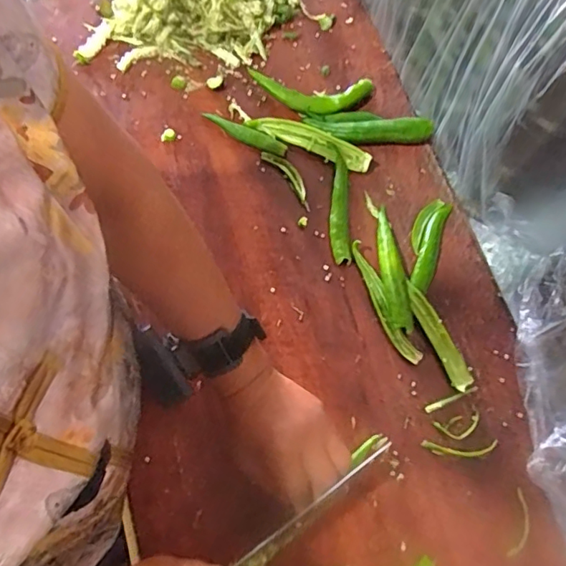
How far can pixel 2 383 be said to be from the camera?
23.8 centimetres

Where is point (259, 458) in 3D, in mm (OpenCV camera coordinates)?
(-19, 144, 431)

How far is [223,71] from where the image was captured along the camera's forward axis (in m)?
0.590

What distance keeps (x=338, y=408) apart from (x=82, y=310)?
0.278 metres

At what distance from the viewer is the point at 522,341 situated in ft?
1.678

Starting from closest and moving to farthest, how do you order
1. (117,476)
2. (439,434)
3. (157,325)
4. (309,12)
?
(117,476) → (157,325) → (439,434) → (309,12)

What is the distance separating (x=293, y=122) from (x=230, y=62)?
4.19 inches

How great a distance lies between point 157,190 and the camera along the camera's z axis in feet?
1.163

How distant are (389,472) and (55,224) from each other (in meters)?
0.351

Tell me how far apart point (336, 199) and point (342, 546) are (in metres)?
0.325

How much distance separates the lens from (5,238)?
225 millimetres

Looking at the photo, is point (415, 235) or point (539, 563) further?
point (415, 235)

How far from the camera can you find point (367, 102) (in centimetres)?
59.1

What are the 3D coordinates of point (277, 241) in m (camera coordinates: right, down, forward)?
(-0.005, -0.043, 0.535)

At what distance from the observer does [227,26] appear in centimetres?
58.8

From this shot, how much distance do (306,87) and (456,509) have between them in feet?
1.495

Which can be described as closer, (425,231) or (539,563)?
(539,563)

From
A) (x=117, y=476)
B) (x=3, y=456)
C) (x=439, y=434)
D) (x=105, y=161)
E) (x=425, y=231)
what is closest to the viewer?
(x=3, y=456)

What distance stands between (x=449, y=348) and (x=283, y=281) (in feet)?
0.562

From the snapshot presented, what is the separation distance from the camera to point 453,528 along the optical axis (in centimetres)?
45.3

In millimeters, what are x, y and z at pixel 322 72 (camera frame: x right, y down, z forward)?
(44, -240, 600)

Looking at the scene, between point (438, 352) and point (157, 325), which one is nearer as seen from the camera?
point (157, 325)

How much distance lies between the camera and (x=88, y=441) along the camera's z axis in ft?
0.939
